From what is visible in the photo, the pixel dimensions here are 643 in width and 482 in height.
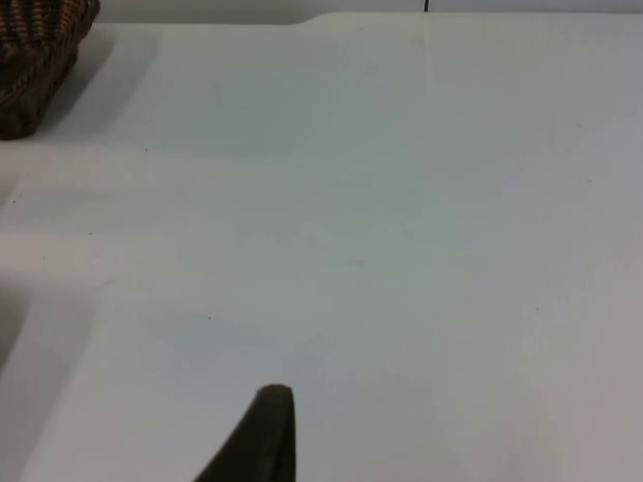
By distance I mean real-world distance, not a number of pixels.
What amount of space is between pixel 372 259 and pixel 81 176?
0.273m

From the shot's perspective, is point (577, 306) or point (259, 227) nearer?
point (577, 306)

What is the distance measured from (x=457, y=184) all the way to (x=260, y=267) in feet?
0.616

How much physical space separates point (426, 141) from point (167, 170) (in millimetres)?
238

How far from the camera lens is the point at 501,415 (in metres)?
0.404

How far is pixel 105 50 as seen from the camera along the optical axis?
2.294 feet

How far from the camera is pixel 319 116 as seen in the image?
616mm

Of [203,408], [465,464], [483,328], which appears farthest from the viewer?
[483,328]

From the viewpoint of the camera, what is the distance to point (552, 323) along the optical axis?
1.477 feet

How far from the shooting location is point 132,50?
69.8cm

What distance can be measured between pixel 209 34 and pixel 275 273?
0.355 meters

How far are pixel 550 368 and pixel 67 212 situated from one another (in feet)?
1.310

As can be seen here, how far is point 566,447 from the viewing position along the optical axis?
1.277ft

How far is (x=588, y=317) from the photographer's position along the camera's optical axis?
1.487 ft

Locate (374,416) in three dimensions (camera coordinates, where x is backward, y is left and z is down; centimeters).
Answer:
(-40.6, -3.4, 11.4)

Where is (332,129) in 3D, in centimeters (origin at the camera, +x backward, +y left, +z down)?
(-60.2, -1.1, -10.6)

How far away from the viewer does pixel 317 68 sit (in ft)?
2.195

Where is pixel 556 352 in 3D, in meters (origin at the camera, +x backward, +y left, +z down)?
(-0.435, -0.161, 0.077)

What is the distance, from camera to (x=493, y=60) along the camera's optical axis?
2.200 ft

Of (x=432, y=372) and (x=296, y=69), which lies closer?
(x=432, y=372)

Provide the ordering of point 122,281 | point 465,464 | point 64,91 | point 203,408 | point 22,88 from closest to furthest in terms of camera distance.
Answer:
1. point 465,464
2. point 203,408
3. point 122,281
4. point 22,88
5. point 64,91

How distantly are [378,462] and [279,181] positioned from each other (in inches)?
10.41
